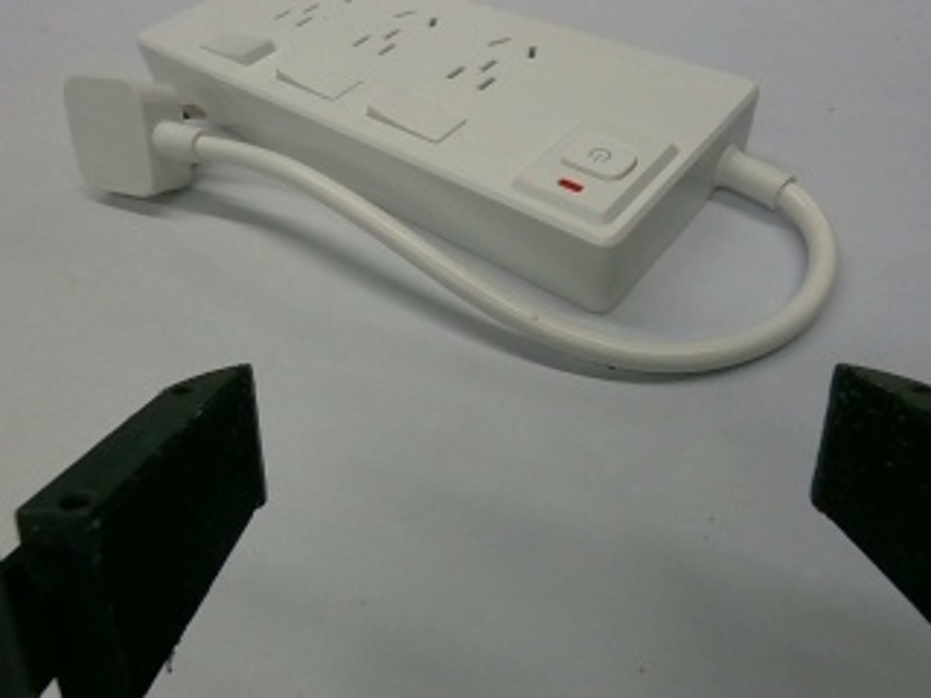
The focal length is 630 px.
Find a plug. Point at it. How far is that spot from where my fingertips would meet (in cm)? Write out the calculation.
Where the fingertips would meet: pixel (529, 385), depth ≈ 11.2 cm
Plug: pixel (117, 109), depth ≈ 19.4 cm
Forward = object depth - fingertip depth = 19.4 - 11.2 = 8.2 cm
Right of the fingertips ≈ -12.1 cm
Down from the fingertips ≈ -8.1 cm
Distance = √(forward² + right² + down²) = √(8.2² + (-12.1)² + (-8.1)²) = 16.7 cm
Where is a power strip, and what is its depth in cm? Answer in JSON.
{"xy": [533, 138], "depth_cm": 17.8}
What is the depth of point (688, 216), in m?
0.183
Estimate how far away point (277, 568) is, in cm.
13.2
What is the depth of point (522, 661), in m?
0.118
